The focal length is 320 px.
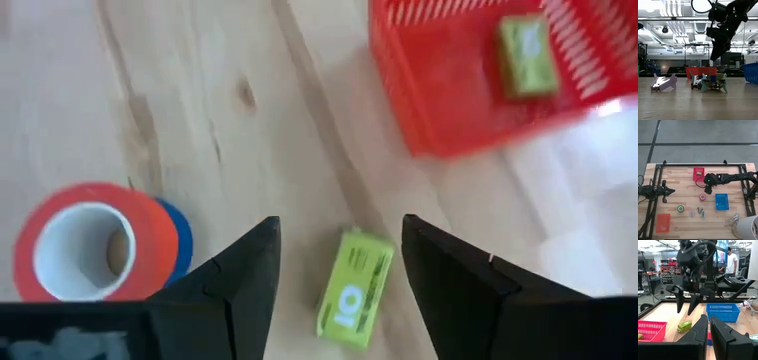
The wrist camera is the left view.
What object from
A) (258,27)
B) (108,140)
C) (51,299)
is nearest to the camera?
(51,299)

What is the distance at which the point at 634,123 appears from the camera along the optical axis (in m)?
0.221

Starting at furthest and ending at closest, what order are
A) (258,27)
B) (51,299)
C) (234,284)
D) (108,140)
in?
1. (258,27)
2. (108,140)
3. (51,299)
4. (234,284)

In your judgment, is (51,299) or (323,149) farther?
(323,149)

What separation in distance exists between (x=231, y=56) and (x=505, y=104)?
0.187m

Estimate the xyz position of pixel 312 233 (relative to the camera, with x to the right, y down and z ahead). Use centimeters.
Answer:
(-0.3, 3.3, 19.7)

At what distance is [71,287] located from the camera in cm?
14.4

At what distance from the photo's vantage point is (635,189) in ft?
0.698

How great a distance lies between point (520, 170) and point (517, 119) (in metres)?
0.035

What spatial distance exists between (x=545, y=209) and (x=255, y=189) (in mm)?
185

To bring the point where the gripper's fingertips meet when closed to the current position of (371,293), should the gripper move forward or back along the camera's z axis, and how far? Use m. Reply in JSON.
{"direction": "forward", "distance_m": 0.063}

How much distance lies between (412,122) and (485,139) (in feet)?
0.124

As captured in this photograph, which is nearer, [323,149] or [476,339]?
[476,339]

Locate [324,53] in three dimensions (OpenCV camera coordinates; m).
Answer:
(0.005, -0.085, 0.219)

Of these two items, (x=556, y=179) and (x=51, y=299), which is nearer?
(x=51, y=299)

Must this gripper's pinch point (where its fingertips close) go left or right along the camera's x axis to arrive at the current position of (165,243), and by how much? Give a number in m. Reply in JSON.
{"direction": "left", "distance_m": 0.082}

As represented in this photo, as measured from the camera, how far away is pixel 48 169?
195 mm

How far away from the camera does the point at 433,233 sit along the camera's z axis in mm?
90

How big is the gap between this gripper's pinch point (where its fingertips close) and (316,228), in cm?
8.9

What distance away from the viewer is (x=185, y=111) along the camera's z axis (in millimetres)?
206

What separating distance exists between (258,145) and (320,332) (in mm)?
114

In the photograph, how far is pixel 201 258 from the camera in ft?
0.624

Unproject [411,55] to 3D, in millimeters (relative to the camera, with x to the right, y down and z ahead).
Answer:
(64, -84, 220)

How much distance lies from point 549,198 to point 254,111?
0.199 meters

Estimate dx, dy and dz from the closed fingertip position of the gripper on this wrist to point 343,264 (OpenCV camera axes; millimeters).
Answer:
(4, 27, 63)

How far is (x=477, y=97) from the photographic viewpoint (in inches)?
8.56

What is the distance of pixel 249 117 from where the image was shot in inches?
8.19
